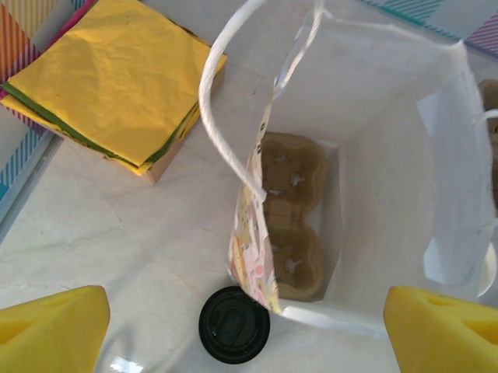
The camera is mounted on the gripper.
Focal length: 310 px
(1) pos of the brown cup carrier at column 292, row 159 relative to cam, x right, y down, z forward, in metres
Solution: (0.070, -0.040, 0.444)
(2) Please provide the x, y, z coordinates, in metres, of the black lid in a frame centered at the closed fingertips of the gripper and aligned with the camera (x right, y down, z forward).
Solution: (-0.013, 0.137, 0.294)
